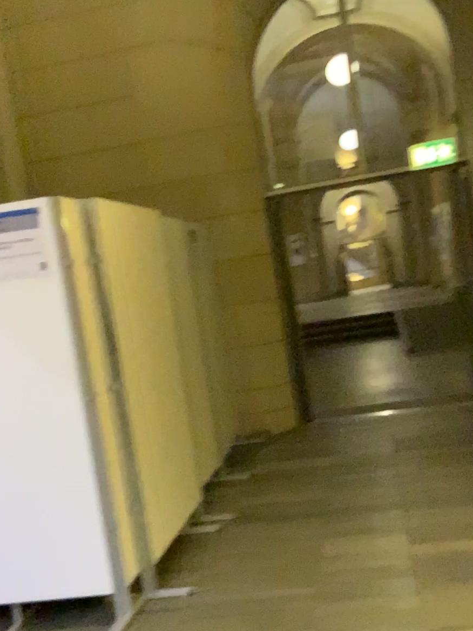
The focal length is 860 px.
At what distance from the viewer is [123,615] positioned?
378cm

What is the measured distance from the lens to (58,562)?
3.88 metres

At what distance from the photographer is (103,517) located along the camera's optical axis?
3865mm

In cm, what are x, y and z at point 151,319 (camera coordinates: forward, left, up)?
(472, 46, -2)

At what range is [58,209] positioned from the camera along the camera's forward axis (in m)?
3.89

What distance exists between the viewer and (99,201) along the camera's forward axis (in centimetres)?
439

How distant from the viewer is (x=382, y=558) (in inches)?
163

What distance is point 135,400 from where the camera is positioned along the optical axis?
432 centimetres

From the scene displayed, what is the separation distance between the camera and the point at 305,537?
463 centimetres

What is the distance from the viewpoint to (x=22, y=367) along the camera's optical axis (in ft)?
12.6

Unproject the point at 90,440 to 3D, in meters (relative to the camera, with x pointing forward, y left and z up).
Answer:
(3.85, 0.66, -0.56)
